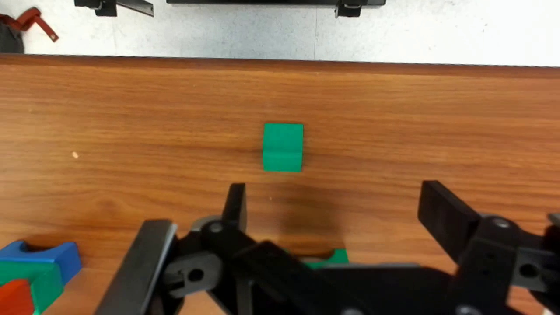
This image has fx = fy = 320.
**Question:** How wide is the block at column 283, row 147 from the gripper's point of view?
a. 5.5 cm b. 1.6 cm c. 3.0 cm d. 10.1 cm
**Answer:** c.

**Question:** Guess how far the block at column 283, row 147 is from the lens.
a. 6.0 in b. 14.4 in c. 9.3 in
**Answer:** c.

